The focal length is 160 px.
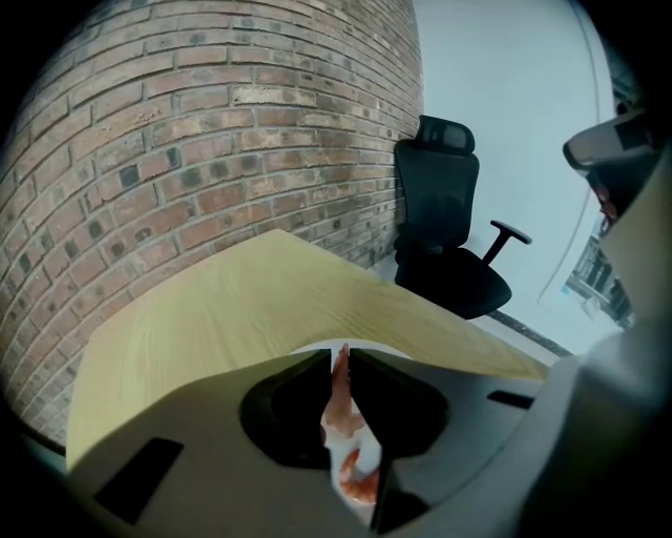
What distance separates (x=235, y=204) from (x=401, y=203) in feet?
2.889

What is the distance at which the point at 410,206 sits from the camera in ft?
2.358

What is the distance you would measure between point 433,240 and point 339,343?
49.4 cm

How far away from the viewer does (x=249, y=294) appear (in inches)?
8.18

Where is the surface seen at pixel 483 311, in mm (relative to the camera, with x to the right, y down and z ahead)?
(584, 163, 494)

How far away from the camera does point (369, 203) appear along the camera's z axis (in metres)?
0.678

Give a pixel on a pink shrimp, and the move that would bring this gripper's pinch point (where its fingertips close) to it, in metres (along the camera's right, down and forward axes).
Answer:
(339, 397), offset (-0.007, 0.040, -0.012)

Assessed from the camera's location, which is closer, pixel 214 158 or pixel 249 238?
pixel 214 158

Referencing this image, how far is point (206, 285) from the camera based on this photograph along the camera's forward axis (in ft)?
0.768

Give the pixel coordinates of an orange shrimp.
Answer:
(361, 478)

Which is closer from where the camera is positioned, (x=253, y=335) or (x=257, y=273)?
(x=253, y=335)

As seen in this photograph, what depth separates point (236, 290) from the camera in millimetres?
217

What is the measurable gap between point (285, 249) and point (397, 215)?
819 mm

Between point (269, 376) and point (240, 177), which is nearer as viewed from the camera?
point (269, 376)

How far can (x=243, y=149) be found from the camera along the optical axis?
0.283 m

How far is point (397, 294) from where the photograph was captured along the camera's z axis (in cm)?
18.7

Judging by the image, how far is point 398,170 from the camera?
2.196 feet

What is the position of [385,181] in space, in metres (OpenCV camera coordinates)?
(0.233, -0.438, 0.695)

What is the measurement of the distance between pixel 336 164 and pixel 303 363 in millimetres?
573
